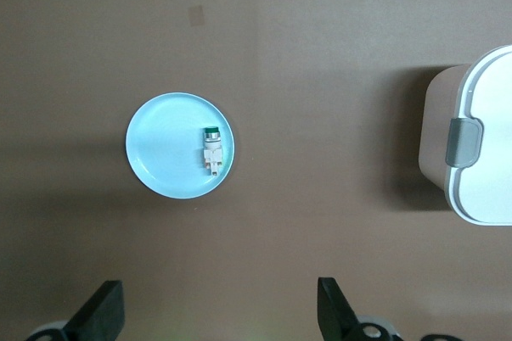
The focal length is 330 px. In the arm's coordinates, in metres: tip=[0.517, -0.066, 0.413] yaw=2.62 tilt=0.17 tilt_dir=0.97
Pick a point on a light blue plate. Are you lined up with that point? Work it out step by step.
Light blue plate: at (160, 146)
Spot straight below the gripper: (239, 135)
Gap right in the picture ≈ -0.139 m
Gap up in the picture ≈ -0.014 m
Picture right, in the arm's axes = (cos(yaw), sin(yaw)) = (cos(2.62), sin(2.62)) = (-0.867, 0.498)
Picture up, in the arm's axes = (-sin(yaw), cos(yaw)) = (-0.498, -0.867)
Move = gap right × picture right + gap up × picture up = -0.139 × (-0.867, 0.498) + (-0.014) × (-0.498, -0.867) = (0.127, -0.057) m
Target = tip + move = (0.517, -0.066) + (0.127, -0.057) = (0.644, -0.123) m
Length of the move = √(0.127² + (-0.057)²) = 0.139 m
Lined up (within 0.02 m)? 0.139 ≥ 0.02, so no
